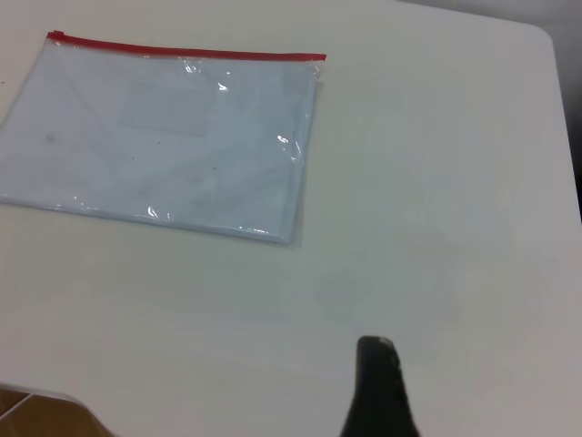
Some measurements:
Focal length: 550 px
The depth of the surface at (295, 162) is 573 millimeters.
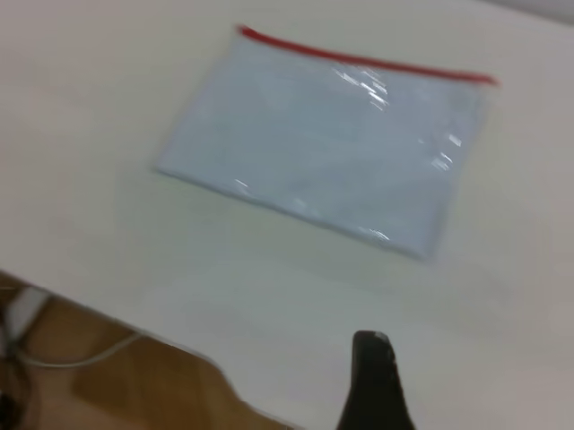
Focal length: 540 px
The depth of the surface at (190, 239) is 550 millimeters.
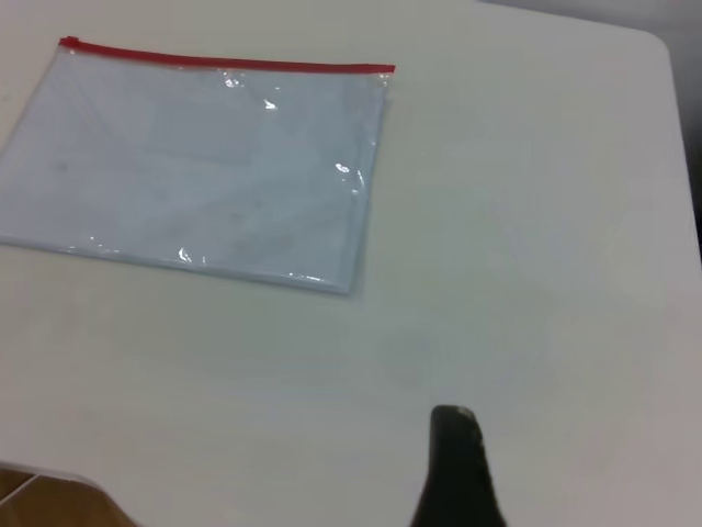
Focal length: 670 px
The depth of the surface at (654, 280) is 549 millimeters.
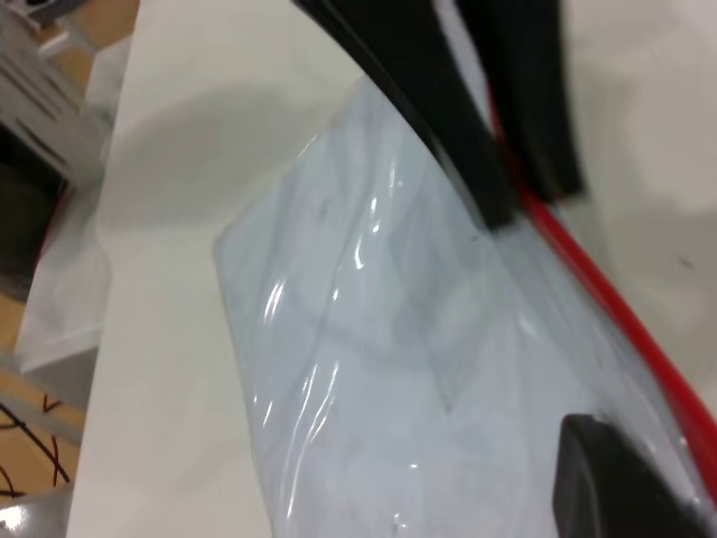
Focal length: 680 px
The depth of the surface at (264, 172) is 411 millimeters.
